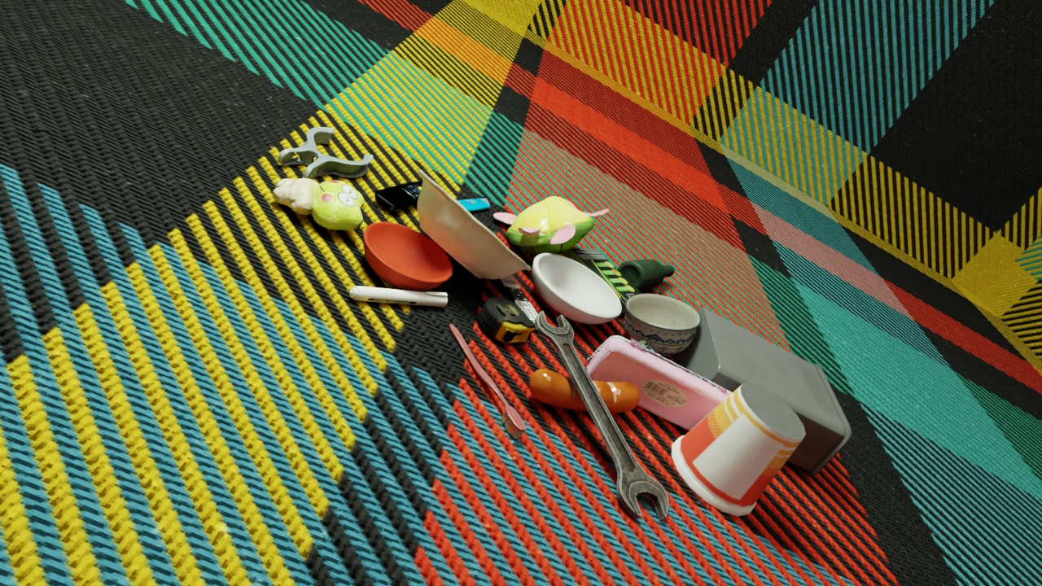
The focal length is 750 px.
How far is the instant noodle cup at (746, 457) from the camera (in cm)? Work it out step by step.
Endpoints: (773, 394), (700, 497)
Actual size ≈ 15.7 cm
Size in the image = √((773 - 700)² + (497 - 394)²) = 126 px
Depth = focal length × actual size / size in the image = 750 × 15.7 / 126 = 93.5 cm
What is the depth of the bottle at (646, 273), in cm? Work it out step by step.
Endpoints: (619, 271), (674, 268)
Actual size ≈ 9.9 cm
Size in the image = √((674 - 619)² + (271 - 268)²) = 55 px
Depth = focal length × actual size / size in the image = 750 × 9.9 / 55 = 135.0 cm
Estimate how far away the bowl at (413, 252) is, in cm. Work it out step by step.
Endpoints: (363, 234), (450, 276)
Actual size ≈ 12.3 cm
Size in the image = √((450 - 363)² + (276 - 234)²) = 97 px
Depth = focal length × actual size / size in the image = 750 × 12.3 / 97 = 95.1 cm
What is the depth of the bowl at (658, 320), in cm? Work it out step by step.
Endpoints: (624, 323), (700, 323)
Actual size ≈ 11.5 cm
Size in the image = 700 - 624 = 76 px
Depth = focal length × actual size / size in the image = 750 × 11.5 / 76 = 113.5 cm
